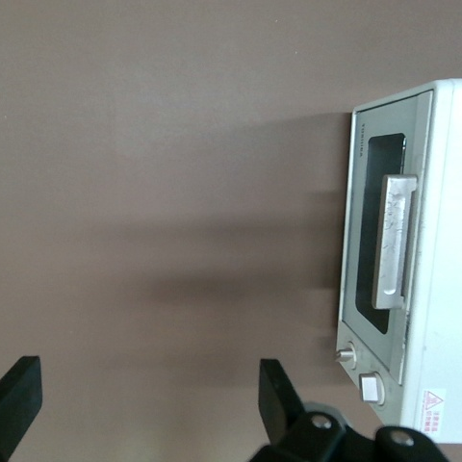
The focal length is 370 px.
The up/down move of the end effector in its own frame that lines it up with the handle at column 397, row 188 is 6.9 cm up.
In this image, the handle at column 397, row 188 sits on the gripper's right.
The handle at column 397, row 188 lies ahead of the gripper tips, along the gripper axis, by 20.6 cm.
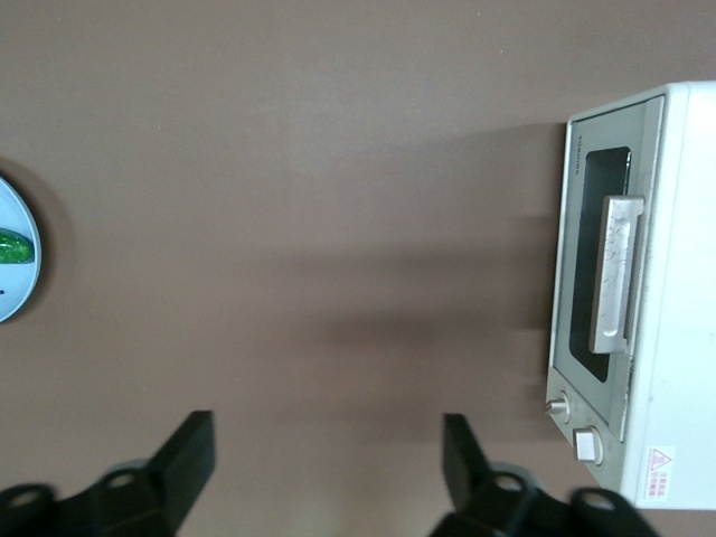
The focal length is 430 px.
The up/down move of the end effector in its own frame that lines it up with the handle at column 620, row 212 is 7.4 cm up.
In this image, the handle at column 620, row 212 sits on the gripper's right.
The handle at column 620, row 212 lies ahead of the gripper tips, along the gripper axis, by 20.2 cm.
